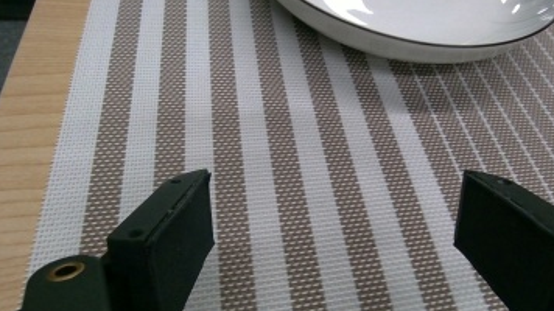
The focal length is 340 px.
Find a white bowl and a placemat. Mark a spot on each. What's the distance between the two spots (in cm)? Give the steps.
White bowl: pixel (419, 14), depth ≈ 20.0 cm
Placemat: pixel (318, 187), depth ≈ 13.4 cm
Gap in the image plane ≈ 11.8 cm
Depth gap = 20.0 - 13.4 = 6.6 cm
Straight-line distance = √(gap in the image plane² + depth gap²) = √(11.8² + 6.6²) = 13.5 cm
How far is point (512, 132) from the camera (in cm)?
16.2
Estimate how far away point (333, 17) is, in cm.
14.8
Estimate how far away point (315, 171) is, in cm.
13.8
